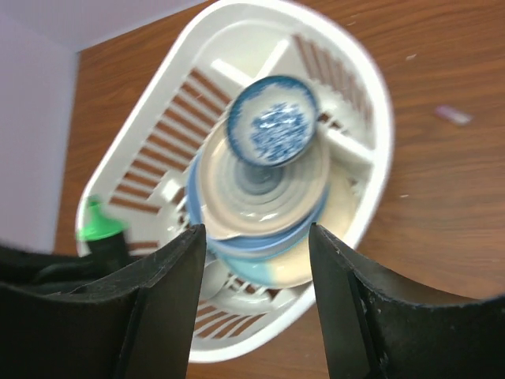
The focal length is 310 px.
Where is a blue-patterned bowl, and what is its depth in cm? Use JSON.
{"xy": [272, 118], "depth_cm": 41.7}
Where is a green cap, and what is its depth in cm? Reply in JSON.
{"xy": [102, 227], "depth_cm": 19.0}
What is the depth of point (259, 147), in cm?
41.2
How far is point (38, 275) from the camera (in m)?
0.201
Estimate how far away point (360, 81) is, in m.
0.304
